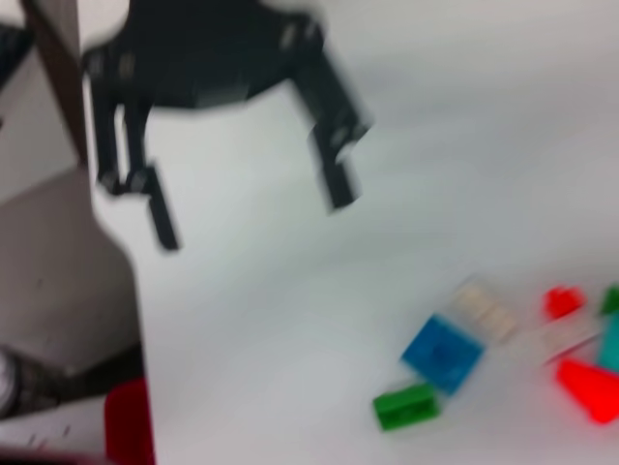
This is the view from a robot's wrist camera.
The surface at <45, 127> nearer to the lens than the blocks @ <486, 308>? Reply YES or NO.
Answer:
NO.
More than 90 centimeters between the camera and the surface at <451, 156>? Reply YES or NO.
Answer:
NO.
